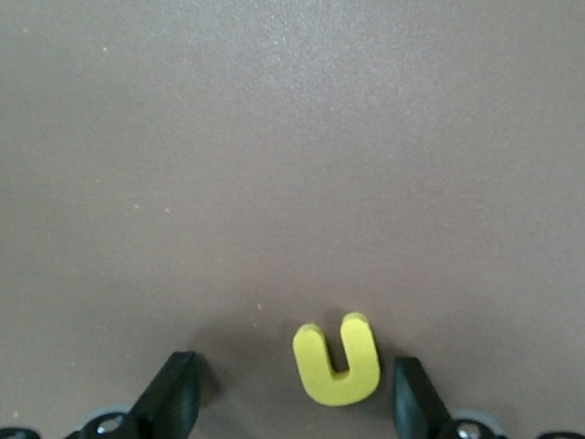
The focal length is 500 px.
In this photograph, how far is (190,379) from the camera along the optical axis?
155mm

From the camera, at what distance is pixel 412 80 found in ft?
0.488

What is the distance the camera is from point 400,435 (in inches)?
5.82

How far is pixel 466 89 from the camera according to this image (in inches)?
5.78

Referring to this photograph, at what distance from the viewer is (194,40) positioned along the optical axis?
0.157 metres

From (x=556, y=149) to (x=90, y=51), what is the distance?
149 millimetres

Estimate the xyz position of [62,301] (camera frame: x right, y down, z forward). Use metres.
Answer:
(-0.073, 0.026, 0.166)

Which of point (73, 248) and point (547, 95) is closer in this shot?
point (547, 95)

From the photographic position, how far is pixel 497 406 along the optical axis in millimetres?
150

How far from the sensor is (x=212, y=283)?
6.28 inches

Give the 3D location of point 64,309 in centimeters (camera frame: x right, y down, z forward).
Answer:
(-7.2, 2.9, 16.6)

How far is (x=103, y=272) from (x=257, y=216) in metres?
0.053

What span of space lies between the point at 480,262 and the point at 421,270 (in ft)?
0.060

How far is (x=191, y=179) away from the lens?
0.521 ft

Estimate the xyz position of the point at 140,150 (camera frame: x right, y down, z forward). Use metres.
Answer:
(-0.048, -0.022, 0.160)

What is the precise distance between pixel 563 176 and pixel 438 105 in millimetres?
44

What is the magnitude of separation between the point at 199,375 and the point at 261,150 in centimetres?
7.3

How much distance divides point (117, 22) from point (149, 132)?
0.037 meters

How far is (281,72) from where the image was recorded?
0.154m
